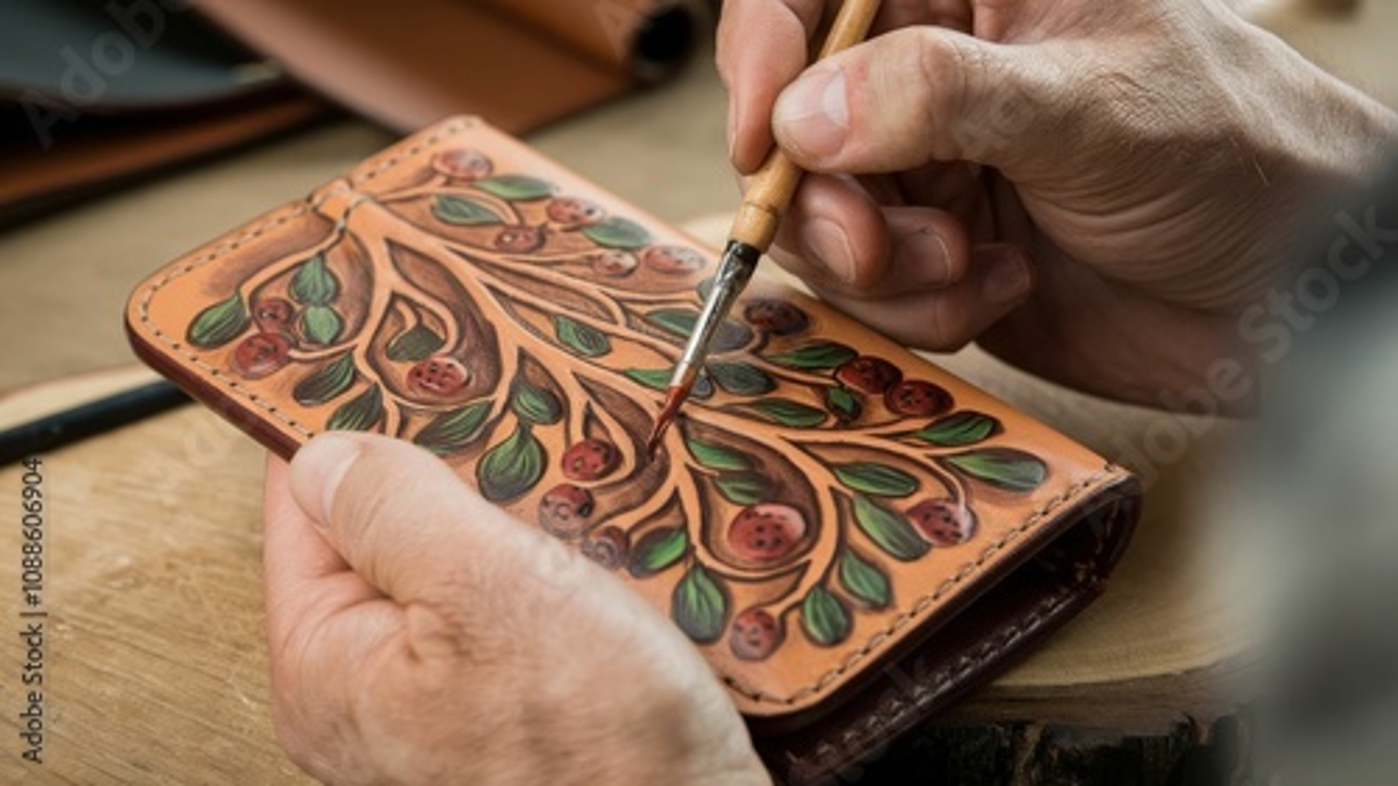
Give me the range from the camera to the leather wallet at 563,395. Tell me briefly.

Close to 0.494 meters.

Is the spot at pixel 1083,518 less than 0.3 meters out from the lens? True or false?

false

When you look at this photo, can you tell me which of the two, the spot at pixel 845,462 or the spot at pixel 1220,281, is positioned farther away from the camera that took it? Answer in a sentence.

The spot at pixel 1220,281 sits farther back.

